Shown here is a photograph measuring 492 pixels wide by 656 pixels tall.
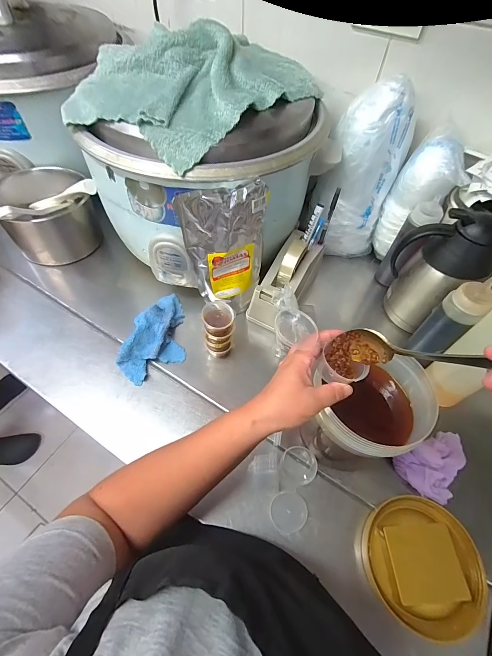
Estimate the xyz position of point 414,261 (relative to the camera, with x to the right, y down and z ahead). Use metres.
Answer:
(0.300, -0.119, 0.542)

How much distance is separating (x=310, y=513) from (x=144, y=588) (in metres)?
0.296

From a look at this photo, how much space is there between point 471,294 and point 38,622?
54.8 centimetres

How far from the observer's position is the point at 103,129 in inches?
17.81

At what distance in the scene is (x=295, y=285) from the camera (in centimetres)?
57.0

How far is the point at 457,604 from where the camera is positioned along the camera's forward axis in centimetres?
36.0

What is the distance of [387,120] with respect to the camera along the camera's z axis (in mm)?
504

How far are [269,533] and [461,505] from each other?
27.9 cm

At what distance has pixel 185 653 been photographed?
0.521 ft

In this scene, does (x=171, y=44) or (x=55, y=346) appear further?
(x=55, y=346)

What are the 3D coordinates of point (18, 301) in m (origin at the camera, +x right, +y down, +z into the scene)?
(-0.461, -0.053, 0.614)

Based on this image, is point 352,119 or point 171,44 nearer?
point 171,44

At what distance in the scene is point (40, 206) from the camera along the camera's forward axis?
64.3cm

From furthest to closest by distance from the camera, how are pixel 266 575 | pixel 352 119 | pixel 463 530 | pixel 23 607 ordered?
1. pixel 352 119
2. pixel 463 530
3. pixel 266 575
4. pixel 23 607

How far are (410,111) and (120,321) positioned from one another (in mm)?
779

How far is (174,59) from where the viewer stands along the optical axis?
44.1cm

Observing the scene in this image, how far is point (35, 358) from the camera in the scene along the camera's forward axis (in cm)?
53.5

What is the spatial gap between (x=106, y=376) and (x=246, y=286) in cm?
29.6

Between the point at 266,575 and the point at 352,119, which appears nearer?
the point at 266,575

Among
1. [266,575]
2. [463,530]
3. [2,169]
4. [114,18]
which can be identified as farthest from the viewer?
[114,18]

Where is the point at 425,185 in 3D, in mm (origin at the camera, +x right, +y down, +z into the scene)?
(314, -250, 532)

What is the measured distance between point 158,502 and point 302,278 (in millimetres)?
434

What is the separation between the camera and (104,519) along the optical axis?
0.275 meters
